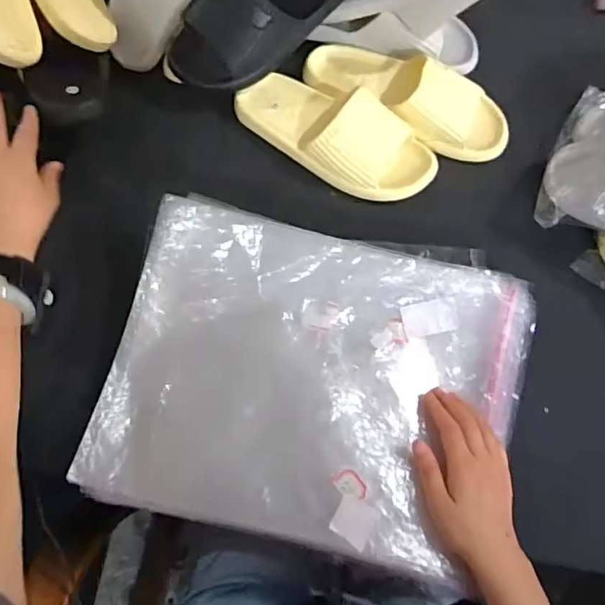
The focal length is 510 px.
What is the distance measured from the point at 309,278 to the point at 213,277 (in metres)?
0.098

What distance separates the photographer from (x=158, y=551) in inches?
46.27

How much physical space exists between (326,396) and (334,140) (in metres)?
0.290

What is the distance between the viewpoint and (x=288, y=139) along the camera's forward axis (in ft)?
2.046

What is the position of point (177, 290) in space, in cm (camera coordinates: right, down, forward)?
(-12.5, -1.2, 51.4)

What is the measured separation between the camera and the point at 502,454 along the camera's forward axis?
487mm

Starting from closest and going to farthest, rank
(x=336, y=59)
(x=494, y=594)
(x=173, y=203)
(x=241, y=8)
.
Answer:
(x=494, y=594), (x=173, y=203), (x=241, y=8), (x=336, y=59)

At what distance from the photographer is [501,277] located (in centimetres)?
53.0

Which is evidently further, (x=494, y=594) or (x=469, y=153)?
(x=469, y=153)

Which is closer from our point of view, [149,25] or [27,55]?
[27,55]

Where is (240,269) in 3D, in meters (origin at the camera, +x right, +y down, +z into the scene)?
(-0.063, -0.034, 0.519)

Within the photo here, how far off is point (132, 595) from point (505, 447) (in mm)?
999

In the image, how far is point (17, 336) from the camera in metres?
0.447

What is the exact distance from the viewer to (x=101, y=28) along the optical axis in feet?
1.983

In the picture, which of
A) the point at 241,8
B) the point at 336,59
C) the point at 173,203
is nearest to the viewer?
the point at 173,203

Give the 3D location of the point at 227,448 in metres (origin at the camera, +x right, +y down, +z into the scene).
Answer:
(-0.069, 0.136, 0.476)

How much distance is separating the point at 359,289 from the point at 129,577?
0.998 meters

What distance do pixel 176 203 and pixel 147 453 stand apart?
24.8 cm

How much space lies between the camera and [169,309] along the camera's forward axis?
0.512m

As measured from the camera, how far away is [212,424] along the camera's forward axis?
0.484 meters

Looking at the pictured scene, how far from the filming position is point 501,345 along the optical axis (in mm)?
525

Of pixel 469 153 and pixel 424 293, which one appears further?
pixel 469 153

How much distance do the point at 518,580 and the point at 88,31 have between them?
0.712 meters
